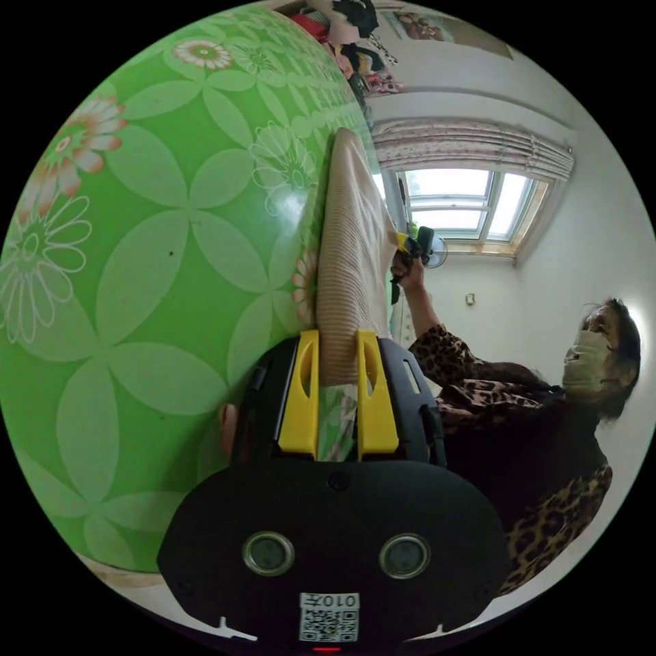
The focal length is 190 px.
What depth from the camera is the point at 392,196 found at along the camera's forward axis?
7.966 feet

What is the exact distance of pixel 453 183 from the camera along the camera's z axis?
223.8 cm

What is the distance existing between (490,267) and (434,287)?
1.395 metres

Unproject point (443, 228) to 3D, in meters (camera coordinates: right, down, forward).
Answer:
(2.312, -2.182, 3.219)

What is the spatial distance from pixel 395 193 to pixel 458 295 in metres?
2.198

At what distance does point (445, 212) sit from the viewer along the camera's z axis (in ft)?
9.213

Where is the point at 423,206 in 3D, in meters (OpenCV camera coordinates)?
(1.647, -2.277, 2.754)

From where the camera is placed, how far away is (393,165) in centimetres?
182.9

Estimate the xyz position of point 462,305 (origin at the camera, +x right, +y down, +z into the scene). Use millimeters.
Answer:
(2504, -560, 3152)

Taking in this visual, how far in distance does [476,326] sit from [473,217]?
6.979 feet

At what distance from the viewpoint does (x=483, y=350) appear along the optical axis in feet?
9.257

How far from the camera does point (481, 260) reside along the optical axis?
3.129 meters

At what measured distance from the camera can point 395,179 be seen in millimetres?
2124

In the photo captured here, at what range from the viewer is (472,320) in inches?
118.69

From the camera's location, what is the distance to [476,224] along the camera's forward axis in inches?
110.34
